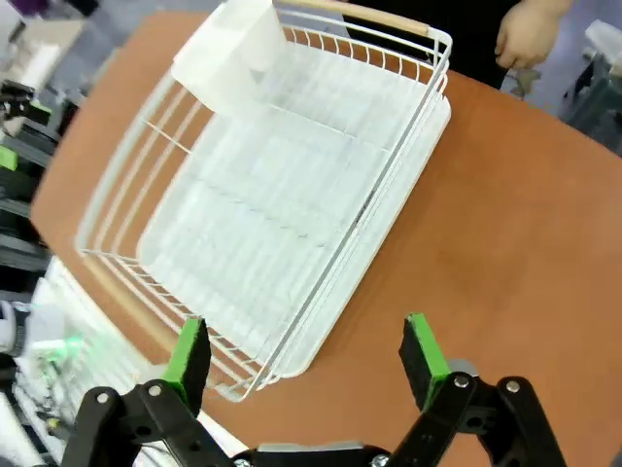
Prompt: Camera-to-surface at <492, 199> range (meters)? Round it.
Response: 0.39 metres

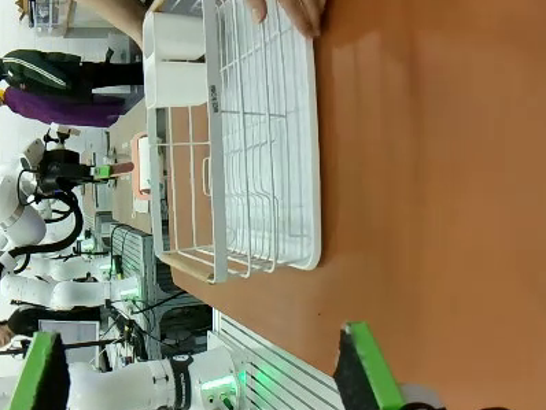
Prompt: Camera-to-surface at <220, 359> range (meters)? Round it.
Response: 1.09 metres

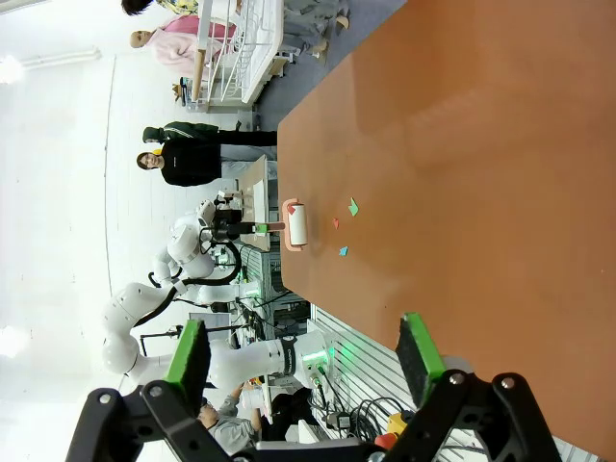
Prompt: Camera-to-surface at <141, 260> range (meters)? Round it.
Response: 3.43 metres

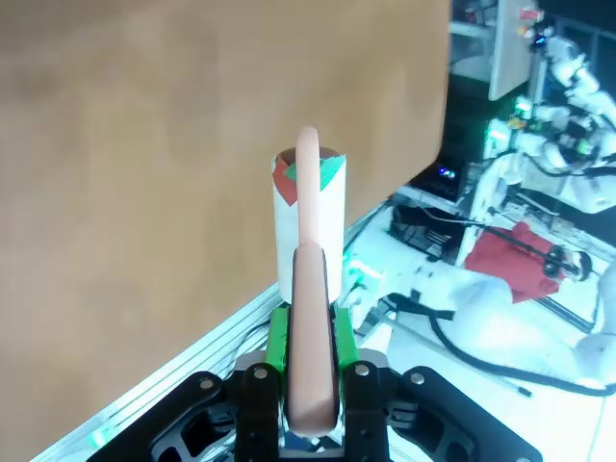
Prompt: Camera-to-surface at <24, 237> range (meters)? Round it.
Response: 0.21 metres

